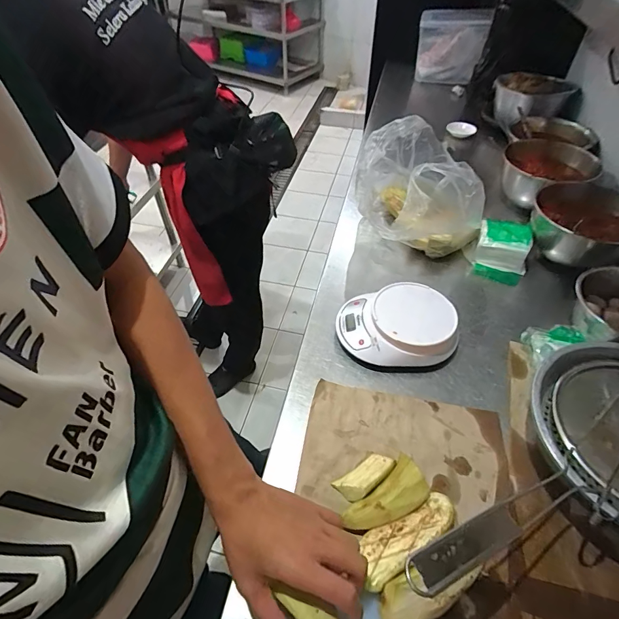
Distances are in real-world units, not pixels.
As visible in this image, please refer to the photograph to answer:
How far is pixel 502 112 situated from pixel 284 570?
1.40 m

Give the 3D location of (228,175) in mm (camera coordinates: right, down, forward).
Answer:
(-190, -312, 865)

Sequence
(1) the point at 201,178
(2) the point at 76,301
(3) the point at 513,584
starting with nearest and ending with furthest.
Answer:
(2) the point at 76,301
(3) the point at 513,584
(1) the point at 201,178

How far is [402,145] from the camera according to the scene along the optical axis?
757mm

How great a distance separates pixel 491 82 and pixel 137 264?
56.70 inches

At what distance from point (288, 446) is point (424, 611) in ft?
0.79

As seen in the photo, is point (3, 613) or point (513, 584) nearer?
point (3, 613)

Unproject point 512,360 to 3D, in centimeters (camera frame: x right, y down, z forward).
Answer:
(34.2, 8.7, 62.6)

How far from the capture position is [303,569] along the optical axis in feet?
1.11

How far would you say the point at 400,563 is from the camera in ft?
1.30

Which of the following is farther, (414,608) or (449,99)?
(449,99)

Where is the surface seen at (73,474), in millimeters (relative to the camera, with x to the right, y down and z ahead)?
(-151, 105, 238)

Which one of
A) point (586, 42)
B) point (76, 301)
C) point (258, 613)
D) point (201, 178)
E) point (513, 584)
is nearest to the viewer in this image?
point (76, 301)

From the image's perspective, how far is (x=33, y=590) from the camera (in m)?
0.20

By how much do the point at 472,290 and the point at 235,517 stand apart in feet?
2.02

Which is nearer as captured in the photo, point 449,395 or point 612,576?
point 612,576

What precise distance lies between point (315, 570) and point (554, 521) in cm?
32.1

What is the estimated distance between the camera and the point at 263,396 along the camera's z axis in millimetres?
1544

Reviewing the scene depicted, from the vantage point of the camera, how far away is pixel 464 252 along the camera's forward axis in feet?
2.61

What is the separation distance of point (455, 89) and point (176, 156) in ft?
4.33

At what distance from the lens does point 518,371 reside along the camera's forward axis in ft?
1.99

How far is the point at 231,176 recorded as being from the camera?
86.7 cm

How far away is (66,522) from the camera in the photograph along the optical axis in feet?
0.76
